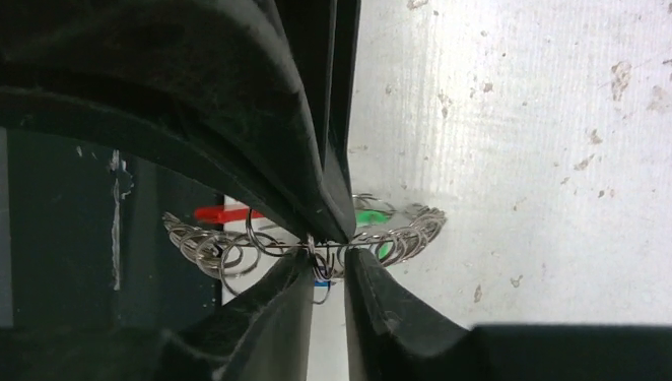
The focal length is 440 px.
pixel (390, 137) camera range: 0.259 meters
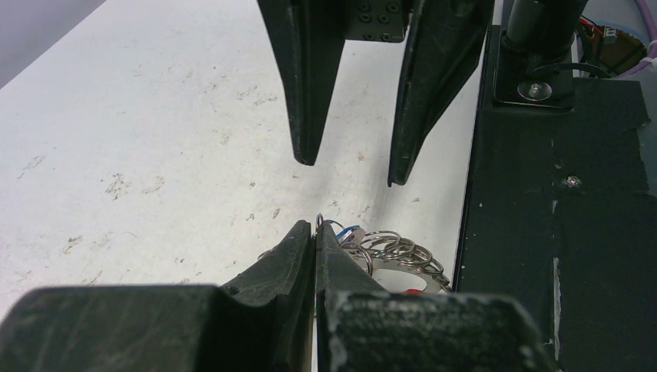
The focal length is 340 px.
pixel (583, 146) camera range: 0.288 meters
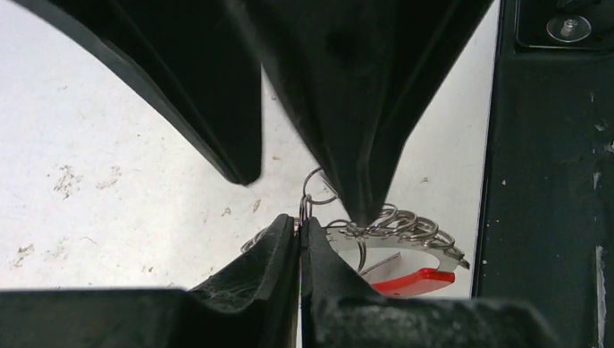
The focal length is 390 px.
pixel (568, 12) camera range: 0.302 meters
